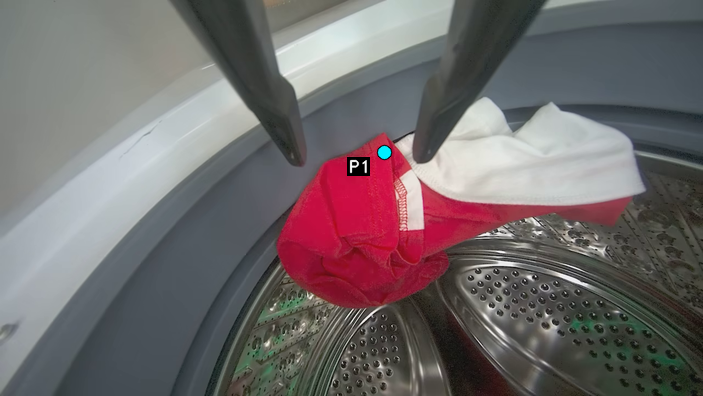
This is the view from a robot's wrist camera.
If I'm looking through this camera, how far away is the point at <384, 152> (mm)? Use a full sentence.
As far as I can tell, the point at <384, 152> is 175 millimetres from the camera.

